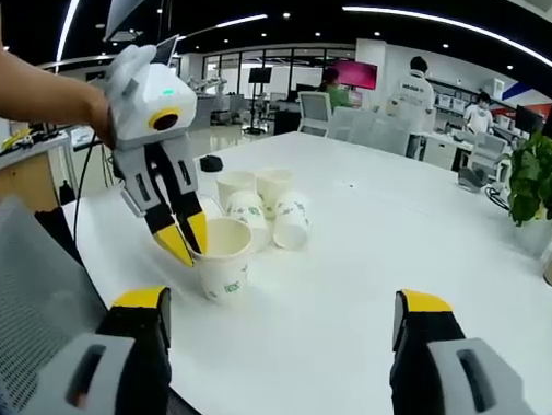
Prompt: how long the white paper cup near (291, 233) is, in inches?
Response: 3.8 inches

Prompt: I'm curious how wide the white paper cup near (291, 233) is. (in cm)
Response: 5.1 centimeters

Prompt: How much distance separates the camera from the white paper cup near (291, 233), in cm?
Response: 34.8 centimeters

